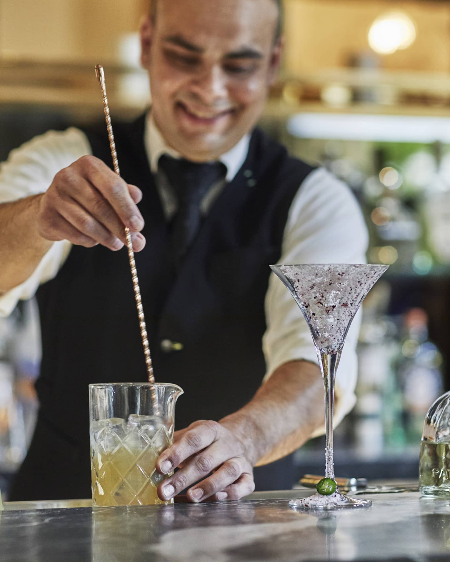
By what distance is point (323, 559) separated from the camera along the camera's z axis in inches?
22.7

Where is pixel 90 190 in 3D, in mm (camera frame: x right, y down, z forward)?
(-169, -114, 953)

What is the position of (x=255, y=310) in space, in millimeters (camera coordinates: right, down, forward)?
(66, 64, 1648)

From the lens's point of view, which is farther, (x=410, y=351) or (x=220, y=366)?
(x=410, y=351)

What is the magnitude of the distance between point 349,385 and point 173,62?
2.43 feet

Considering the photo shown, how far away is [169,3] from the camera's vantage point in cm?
156

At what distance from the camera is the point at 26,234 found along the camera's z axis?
1243mm

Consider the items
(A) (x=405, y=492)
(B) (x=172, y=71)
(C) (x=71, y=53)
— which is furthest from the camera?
(C) (x=71, y=53)

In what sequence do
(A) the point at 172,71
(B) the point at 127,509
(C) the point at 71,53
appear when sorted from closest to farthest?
(B) the point at 127,509
(A) the point at 172,71
(C) the point at 71,53

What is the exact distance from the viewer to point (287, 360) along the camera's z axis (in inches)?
53.7

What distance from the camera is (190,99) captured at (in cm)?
156

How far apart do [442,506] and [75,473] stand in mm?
984

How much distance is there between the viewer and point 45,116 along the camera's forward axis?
2.57m

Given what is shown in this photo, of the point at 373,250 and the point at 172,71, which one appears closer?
the point at 172,71

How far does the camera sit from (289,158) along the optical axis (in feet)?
5.81

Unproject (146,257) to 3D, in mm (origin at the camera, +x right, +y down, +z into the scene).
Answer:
(-170, -51, 1639)

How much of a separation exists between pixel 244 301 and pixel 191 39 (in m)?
0.56

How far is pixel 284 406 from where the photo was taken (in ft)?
4.09

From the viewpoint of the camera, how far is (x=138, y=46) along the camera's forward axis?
8.05 ft

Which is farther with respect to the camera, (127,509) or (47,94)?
(47,94)

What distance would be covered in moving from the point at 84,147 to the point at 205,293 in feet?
1.43

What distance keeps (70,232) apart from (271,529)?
521 millimetres

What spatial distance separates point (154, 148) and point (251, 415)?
77 centimetres
